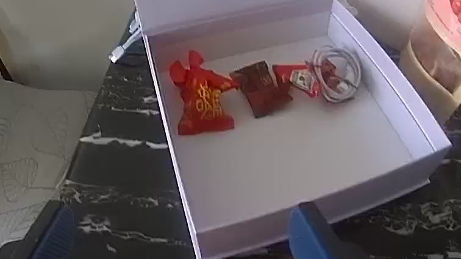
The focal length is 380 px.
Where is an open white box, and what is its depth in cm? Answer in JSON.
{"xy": [317, 173], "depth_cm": 31.4}
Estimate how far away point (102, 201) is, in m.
0.323
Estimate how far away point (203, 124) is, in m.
0.352
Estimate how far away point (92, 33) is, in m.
0.811
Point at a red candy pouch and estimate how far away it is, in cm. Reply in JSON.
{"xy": [203, 100], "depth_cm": 34.4}
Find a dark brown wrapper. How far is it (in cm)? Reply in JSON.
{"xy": [263, 91], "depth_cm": 36.6}
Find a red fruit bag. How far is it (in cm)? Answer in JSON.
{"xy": [459, 14], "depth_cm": 25.4}
